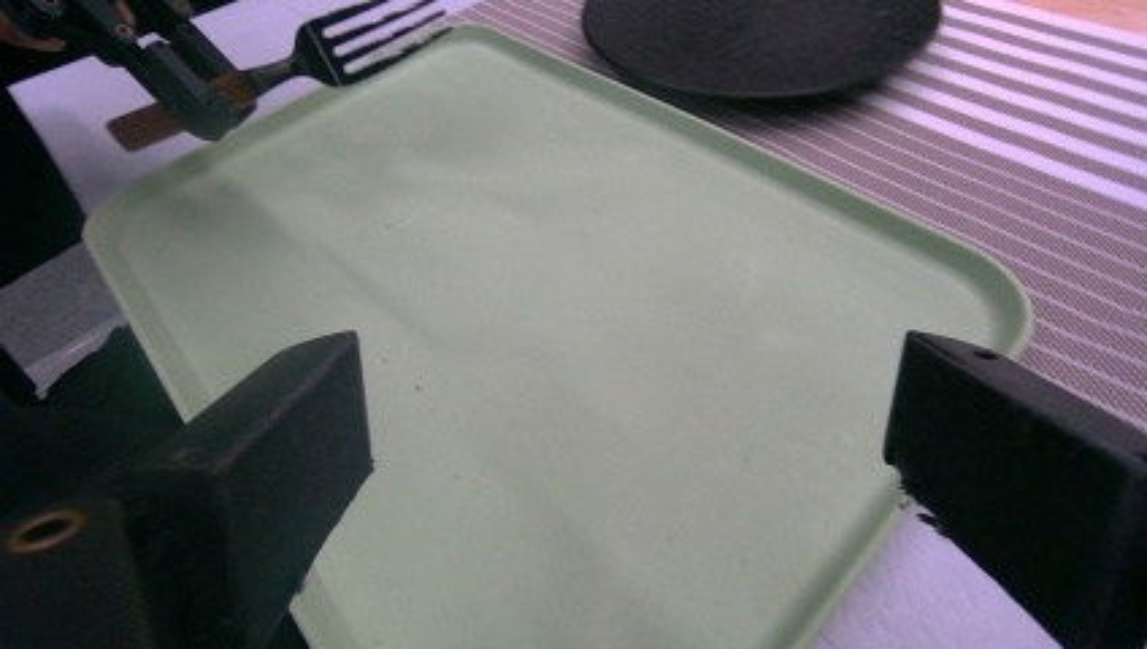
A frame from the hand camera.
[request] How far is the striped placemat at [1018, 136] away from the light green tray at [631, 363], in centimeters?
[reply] Between the striped placemat at [1018, 136] and the light green tray at [631, 363], the distance is 23.2 cm.
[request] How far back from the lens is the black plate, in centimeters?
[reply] Looking through the camera, the black plate is about 35.4 cm away.
